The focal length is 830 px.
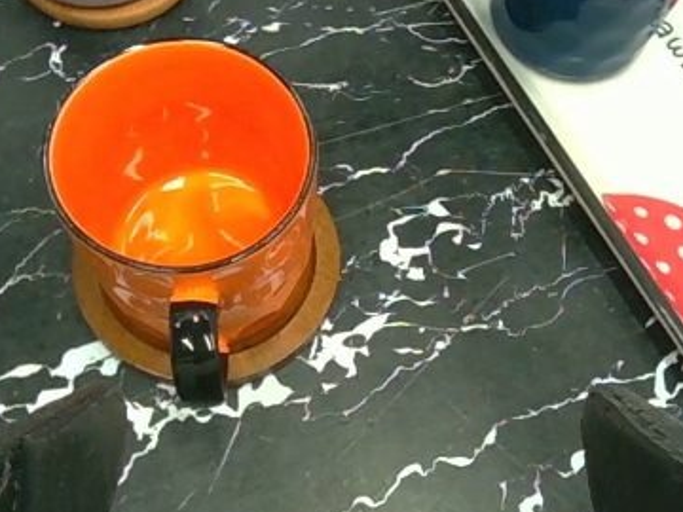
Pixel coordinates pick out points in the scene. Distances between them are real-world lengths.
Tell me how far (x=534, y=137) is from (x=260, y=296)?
172mm

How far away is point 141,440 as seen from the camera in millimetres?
324

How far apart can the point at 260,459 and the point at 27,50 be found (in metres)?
0.223

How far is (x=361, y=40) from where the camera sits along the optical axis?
0.412m

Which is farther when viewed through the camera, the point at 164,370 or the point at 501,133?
the point at 501,133

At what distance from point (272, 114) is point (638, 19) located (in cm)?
17.8

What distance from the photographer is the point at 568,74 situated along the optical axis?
15.76 inches

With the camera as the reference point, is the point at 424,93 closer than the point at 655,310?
No

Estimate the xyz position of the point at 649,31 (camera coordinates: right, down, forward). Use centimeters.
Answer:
(14.2, -10.3, 37.5)

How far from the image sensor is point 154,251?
0.327 m

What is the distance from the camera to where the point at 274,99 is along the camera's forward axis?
0.292m

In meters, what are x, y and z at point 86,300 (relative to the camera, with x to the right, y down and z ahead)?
(-0.103, 0.019, 0.339)

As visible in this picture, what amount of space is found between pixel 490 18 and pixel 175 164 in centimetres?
18.0

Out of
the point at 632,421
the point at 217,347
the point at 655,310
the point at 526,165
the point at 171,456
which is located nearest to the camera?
the point at 632,421

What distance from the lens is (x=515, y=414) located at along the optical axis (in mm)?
335

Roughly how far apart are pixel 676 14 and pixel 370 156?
18.6 cm

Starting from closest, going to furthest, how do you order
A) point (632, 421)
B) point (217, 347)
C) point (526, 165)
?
point (632, 421) → point (217, 347) → point (526, 165)

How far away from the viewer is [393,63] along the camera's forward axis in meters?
0.407

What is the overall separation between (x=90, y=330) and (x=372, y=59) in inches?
7.28

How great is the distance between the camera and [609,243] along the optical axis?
364 mm

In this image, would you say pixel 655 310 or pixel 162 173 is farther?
pixel 655 310

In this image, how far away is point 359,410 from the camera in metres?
0.333

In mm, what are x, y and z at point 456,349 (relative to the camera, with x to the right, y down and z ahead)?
(49, 40, 346)
